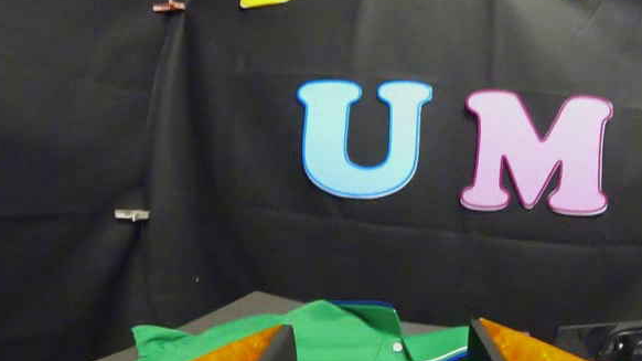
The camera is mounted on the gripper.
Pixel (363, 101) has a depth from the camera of 96.1 cm.
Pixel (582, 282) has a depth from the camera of 71.9 cm.
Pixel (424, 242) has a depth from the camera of 89.7 cm.
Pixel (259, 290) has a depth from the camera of 110.6 cm.
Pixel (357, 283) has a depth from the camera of 96.9 cm.
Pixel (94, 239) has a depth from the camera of 100.8 cm.
